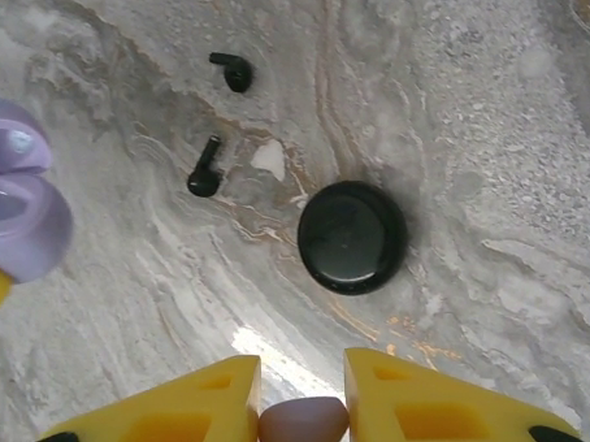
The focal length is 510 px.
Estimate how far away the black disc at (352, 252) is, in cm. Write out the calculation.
Physical size ~ 4.8 cm
Opposite edges: (352, 181), (352, 294)
Size in the image = 294 - 181 = 113 px
Depth = focal length * physical size / size in the image = 510 * 4.8 / 113 = 21.7 cm
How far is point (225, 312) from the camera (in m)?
0.264
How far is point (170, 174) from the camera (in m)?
0.290
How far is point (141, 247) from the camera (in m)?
0.297
